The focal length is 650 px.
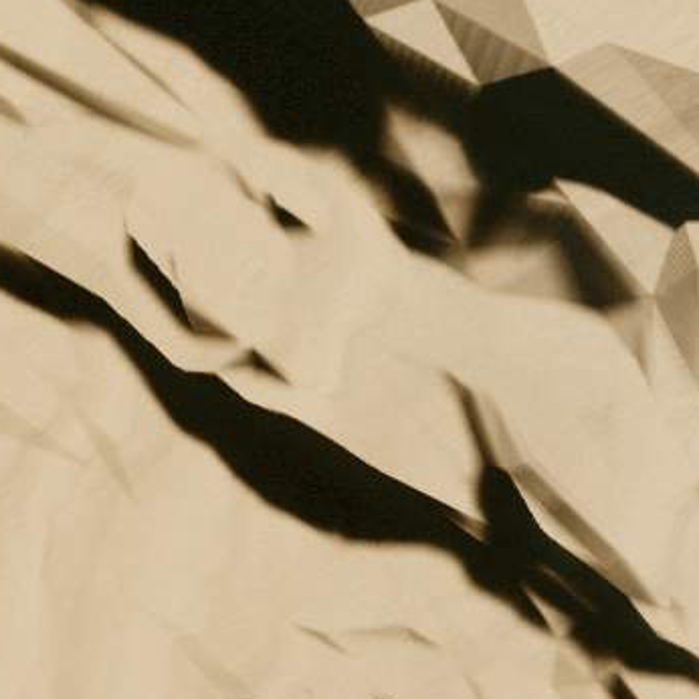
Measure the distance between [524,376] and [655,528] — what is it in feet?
6.01

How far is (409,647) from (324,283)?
15.6 ft

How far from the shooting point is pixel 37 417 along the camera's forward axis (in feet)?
25.3

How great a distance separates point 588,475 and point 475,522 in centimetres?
152

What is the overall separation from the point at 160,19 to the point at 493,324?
13.6 feet

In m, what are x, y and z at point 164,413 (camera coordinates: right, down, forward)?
(-2.16, 0.70, 7.81)

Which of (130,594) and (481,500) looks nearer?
(481,500)

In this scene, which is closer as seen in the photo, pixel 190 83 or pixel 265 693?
pixel 190 83

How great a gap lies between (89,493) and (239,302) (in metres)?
3.64

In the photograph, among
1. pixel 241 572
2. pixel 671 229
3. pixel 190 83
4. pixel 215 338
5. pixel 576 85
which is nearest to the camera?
pixel 576 85

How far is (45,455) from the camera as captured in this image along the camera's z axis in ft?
26.4

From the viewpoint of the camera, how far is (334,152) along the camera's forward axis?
19.7 feet

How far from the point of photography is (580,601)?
7.04 meters

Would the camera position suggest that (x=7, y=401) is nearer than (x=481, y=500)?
No

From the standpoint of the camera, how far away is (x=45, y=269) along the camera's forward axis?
7027 millimetres

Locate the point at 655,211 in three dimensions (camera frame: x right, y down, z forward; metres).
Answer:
(2.44, -1.12, 4.99)

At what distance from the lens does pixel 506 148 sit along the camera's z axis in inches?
198

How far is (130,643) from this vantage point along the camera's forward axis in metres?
8.51

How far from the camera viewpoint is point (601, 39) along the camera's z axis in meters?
4.10

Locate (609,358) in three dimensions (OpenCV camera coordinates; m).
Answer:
(2.28, 0.05, 5.66)

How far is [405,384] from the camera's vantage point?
6.19 metres

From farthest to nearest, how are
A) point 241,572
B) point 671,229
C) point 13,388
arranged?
point 241,572, point 13,388, point 671,229

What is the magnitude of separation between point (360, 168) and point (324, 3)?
60.8 inches
